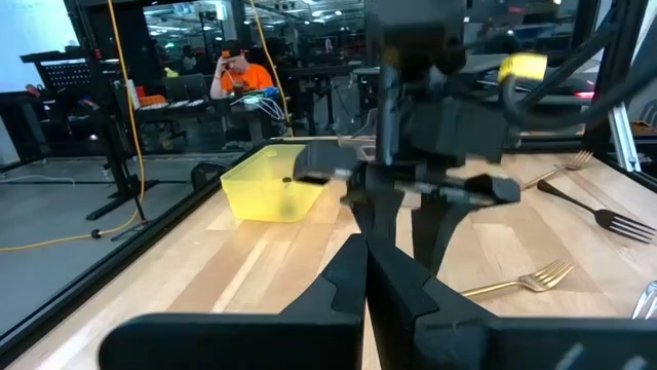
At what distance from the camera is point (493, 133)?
0.701ft

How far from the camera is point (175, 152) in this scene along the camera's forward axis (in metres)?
3.593

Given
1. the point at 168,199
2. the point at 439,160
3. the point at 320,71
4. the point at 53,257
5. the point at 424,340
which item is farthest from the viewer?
the point at 320,71

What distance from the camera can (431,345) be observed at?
0.169ft

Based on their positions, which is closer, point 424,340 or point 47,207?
point 424,340

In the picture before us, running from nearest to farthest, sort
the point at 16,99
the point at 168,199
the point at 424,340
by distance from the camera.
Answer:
the point at 424,340
the point at 168,199
the point at 16,99

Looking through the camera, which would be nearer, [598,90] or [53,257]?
[598,90]

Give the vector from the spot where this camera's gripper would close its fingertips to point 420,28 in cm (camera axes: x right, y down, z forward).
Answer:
(4.5, -11.8, 9.5)

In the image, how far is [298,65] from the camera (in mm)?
3014

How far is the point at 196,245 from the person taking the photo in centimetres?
45.5

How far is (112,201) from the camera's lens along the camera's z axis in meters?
2.802

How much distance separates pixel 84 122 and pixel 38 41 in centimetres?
196.1

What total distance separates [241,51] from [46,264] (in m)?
2.044

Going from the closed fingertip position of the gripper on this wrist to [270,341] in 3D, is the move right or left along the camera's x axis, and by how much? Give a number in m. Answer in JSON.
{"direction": "left", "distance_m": 0.017}

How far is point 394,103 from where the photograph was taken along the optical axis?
0.832 feet

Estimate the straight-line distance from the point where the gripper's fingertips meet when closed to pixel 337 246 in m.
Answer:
0.322

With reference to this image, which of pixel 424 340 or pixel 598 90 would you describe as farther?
pixel 598 90

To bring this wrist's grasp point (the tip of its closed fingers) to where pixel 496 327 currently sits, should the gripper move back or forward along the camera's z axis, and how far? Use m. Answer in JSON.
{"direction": "back", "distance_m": 0.074}

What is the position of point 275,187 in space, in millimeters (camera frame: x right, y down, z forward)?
(-78, -2, 469)

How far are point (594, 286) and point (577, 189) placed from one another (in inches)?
10.01

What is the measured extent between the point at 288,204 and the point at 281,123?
1.872m

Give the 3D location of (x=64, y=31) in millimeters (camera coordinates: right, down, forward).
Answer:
(-2672, -1574, 3291)

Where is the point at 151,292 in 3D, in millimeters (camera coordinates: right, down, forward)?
(-201, 116, 369)

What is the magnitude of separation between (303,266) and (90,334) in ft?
0.715

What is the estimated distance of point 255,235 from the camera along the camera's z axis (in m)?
0.465

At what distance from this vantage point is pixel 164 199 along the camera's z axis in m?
2.788

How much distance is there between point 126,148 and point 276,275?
289.9cm
